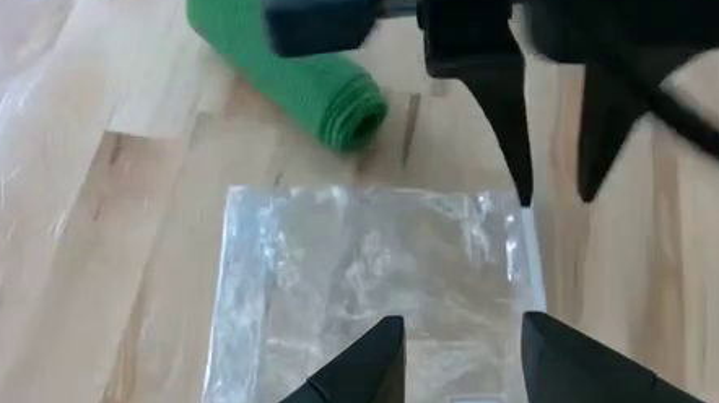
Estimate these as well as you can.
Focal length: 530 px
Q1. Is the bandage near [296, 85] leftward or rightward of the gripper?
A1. left

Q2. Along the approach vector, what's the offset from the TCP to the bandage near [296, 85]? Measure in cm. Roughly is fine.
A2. 17 centimetres

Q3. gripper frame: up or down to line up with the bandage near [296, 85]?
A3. up

